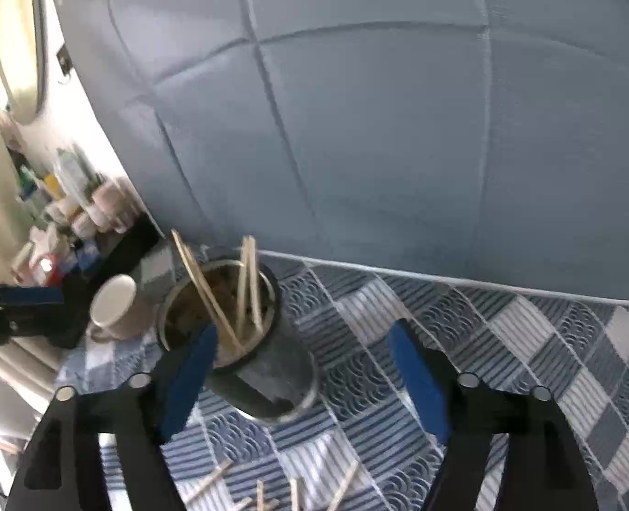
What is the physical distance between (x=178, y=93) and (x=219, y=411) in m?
0.40

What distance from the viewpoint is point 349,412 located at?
10.71 inches

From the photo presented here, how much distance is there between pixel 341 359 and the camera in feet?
1.05

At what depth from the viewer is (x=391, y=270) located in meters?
0.39

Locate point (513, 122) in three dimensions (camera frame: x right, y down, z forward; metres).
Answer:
(0.175, -0.114, 0.180)

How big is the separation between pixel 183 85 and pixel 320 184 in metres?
0.21

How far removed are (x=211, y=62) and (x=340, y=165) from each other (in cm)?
18.2

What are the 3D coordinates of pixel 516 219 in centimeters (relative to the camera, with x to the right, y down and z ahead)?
(21.9, -3.7, 24.8)

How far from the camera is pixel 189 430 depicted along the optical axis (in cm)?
27.5

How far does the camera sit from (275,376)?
208mm

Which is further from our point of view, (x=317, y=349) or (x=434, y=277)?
(x=434, y=277)

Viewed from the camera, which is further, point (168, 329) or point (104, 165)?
point (104, 165)

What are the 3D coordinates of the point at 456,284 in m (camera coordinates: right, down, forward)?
(0.195, 0.040, 0.353)

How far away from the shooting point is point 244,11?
0.18 m

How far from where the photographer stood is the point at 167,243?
1.799 ft

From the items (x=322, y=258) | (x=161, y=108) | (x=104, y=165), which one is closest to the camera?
(x=161, y=108)

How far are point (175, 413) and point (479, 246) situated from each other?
334 mm

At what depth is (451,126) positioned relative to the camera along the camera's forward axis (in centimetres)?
21.0

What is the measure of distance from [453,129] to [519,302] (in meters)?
0.25

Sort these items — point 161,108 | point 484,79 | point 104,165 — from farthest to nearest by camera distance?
point 104,165
point 161,108
point 484,79

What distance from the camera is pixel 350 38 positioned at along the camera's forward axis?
183 mm

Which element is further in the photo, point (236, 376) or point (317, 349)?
point (317, 349)

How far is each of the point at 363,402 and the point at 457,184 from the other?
24.9cm
